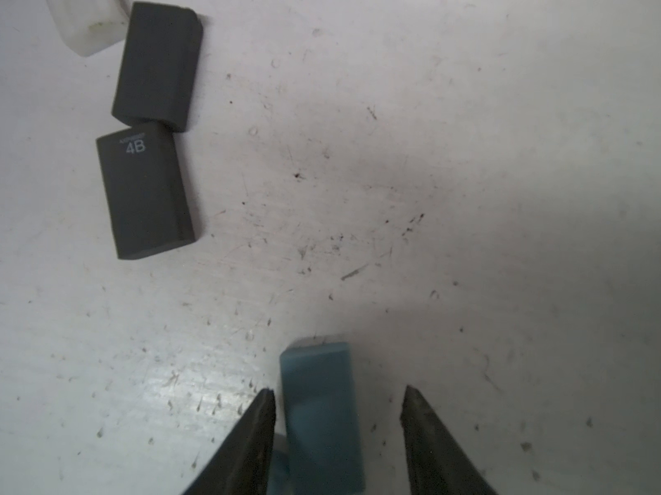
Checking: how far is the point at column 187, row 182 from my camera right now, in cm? 11.4 cm
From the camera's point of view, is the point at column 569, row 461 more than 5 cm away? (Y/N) Y
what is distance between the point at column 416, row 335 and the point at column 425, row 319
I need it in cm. 0.7 cm
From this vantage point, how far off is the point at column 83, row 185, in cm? 11.6 cm
